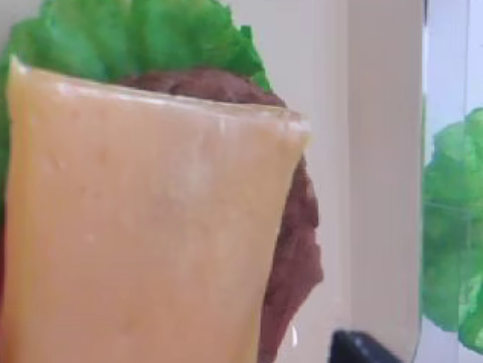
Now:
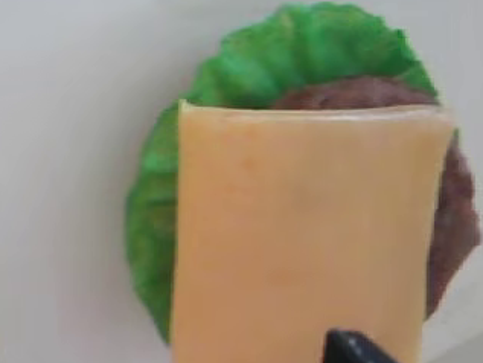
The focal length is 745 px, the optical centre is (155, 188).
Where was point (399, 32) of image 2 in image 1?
[246, 30]
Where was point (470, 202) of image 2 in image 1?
[313, 232]
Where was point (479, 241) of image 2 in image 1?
[321, 278]
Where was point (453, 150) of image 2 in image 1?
[301, 168]
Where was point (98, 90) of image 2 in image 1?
out of view
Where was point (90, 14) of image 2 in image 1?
out of view
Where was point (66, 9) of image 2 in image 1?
out of view
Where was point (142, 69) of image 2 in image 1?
out of view
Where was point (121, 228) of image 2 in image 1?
out of view
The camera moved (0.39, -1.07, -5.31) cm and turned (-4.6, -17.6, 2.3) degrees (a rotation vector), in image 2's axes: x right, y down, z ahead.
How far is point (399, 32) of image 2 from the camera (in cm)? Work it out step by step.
Match in image 1: (246, 30)
Lens distortion: small
Without the rotation = (246, 30) rotated by (4.6, 17.6, -2.3) degrees = (492, -61)
Disparity in x = 492 - 399 = 93 px
Pixels from centre = 492 - 155 = 337 px
Depth = (focal length × move right - pixels from centre × move ahead) / disparity = (745 × 0.39 - 337 × (-5.31)) / 93 = (290.55 - (-1789.47)) / 93 = 2080.02 / 93 = 22.4 cm
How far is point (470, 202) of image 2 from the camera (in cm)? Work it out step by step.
Match in image 1: (313, 232)
Lens distortion: small
Without the rotation = (313, 232) rotated by (4.6, 17.6, -2.3) degrees = (578, 161)
Disparity in x = 578 - 470 = 108 px
Pixels from centre = 578 - 155 = 423 px
Depth = (focal length × move right - pixels from centre × move ahead) / disparity = (745 × 0.39 - 423 × (-5.31)) / 108 = (290.55 - (-2246.13)) / 108 = 2536.68 / 108 = 23.5 cm
